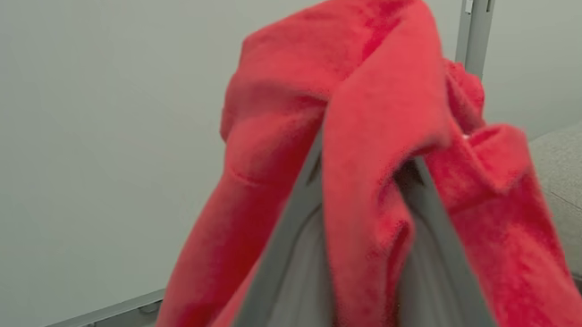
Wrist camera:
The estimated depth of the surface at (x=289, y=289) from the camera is 6.9 cm.
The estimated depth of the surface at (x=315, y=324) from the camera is 6.7 cm.
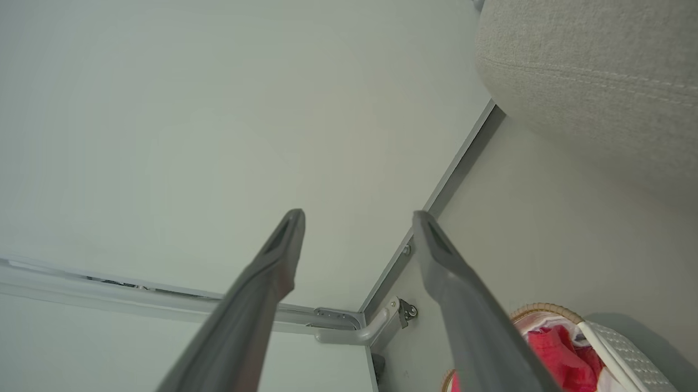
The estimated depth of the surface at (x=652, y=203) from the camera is 37.2 cm.
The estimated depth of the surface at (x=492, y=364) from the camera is 5.7 cm.
